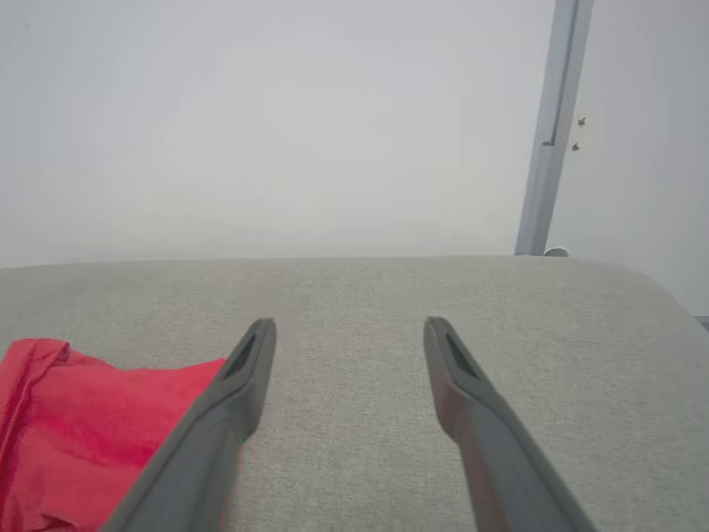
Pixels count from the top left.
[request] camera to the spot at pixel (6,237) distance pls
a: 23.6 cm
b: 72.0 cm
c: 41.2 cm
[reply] b
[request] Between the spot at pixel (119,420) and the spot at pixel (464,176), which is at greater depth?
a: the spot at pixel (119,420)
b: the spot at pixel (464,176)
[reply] b
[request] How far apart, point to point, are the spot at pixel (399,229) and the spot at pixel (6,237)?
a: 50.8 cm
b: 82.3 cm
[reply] b
